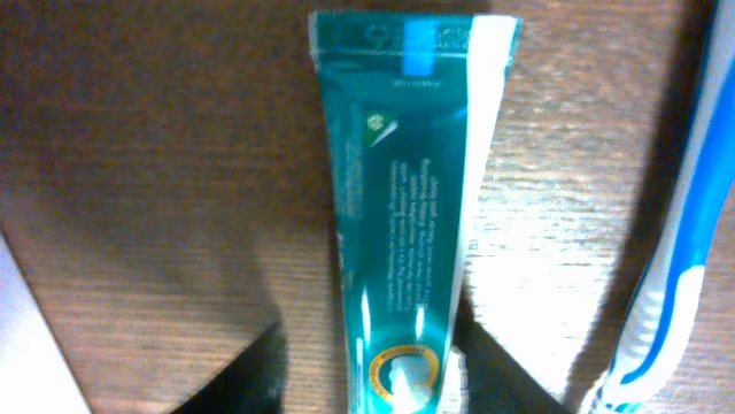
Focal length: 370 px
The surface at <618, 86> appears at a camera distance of 7 cm.
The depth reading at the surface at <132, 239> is 9 cm.
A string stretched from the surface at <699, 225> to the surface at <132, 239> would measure 12 cm.
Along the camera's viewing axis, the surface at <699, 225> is 7 cm out.
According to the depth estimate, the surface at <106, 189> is 8 cm from the camera.
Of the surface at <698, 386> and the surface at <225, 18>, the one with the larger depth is the surface at <698, 386>.
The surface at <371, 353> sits 8 cm from the camera.
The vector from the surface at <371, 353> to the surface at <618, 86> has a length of 7 cm.
